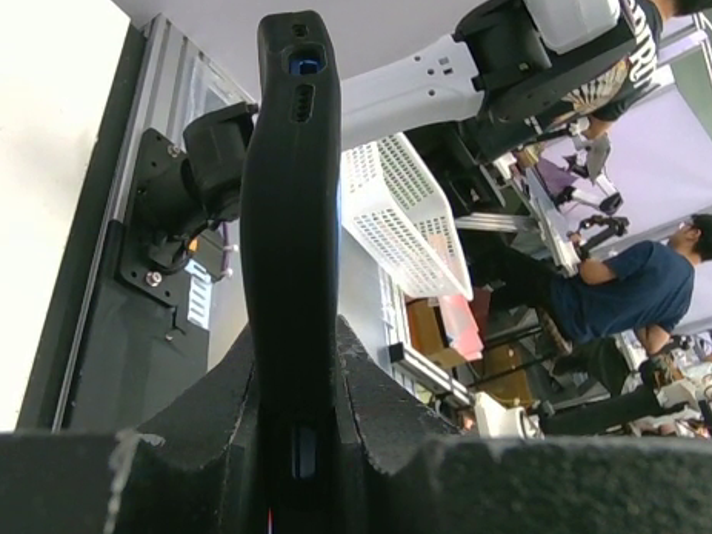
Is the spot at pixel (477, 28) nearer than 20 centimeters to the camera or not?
No.
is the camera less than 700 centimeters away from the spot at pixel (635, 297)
Yes.
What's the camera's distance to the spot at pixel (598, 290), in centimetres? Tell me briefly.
That's 310.6 centimeters.
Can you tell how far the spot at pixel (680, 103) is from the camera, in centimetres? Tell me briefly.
About 384.6 centimeters from the camera.
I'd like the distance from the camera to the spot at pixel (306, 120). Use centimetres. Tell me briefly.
8.6 centimeters.
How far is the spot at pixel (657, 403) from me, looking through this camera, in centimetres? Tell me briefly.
It's roughly 97.8 centimeters from the lens.
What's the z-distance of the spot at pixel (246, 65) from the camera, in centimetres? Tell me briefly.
That's 83.9 centimeters.
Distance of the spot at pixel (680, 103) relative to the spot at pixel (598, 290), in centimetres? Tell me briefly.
155.8 centimeters
